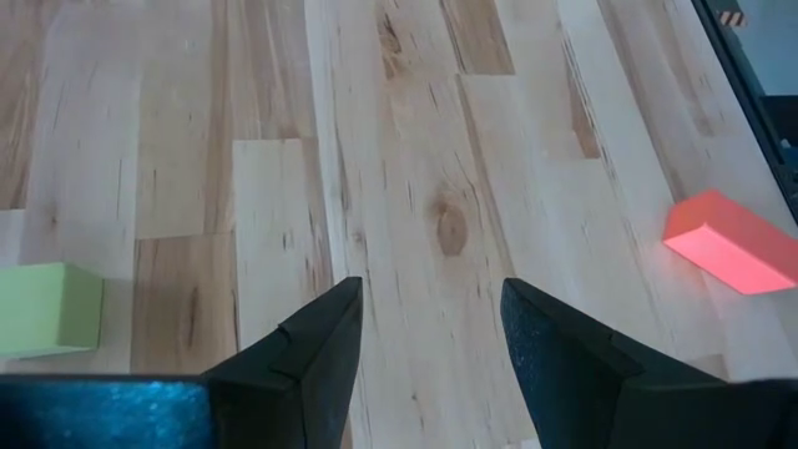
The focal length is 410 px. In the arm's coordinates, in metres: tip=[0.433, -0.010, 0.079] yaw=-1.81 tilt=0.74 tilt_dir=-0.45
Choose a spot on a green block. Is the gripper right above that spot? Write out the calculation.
Green block: at (48, 309)
Spot straight below the gripper: (389, 335)
Gap right in the image ~ -0.128 m
Gap up in the image ~ 0.002 m
Image right, in the arm's axes = (cos(yaw), sin(yaw)) = (cos(-1.81), sin(-1.81)) = (-0.237, -0.972)
Image up, in the arm's axes = (-sin(yaw), cos(yaw)) = (0.972, -0.237)
Move = gap right * image right + gap up * image up = -0.128 * (-0.237, -0.972) + 0.002 * (0.972, -0.237) = (0.032, 0.124) m
Target = tip + move = (0.433, -0.010) + (0.032, 0.124) = (0.465, 0.114) m
Distance to move = sqrt(0.032**2 + 0.124**2) = 0.128 m
Lined up (within 0.02 m)? 0.128 >= 0.02, so no
